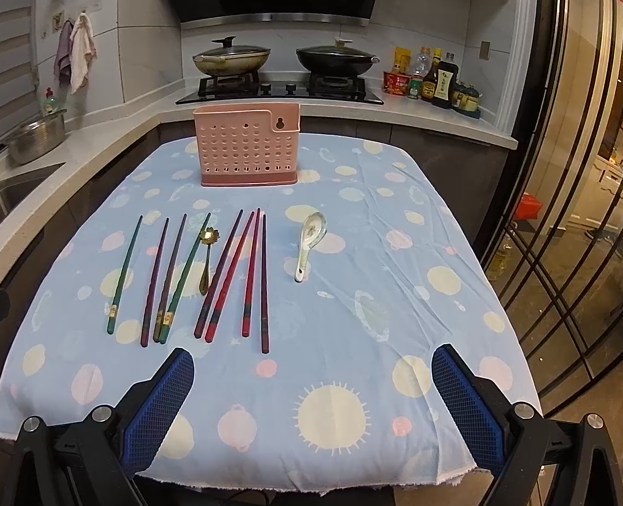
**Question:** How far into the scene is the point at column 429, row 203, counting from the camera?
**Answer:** 21.0 inches, roughly.

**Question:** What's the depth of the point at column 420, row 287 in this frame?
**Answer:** Roughly 14.3 inches from the viewpoint.

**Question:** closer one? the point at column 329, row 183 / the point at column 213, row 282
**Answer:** the point at column 213, row 282

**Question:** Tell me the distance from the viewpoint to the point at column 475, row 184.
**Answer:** Maybe 41.2 inches.

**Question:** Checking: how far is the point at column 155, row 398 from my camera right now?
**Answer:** Depth: 3.0 inches.

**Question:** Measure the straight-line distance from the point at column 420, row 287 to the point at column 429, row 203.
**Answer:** I get 9.3 inches.

